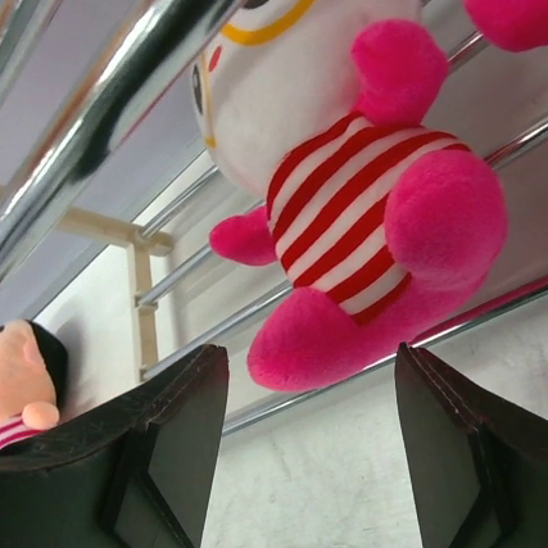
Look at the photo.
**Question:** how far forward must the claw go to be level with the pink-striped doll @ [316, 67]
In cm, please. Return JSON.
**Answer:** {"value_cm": 8.0}

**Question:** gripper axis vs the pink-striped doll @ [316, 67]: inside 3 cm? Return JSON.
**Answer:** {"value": false}

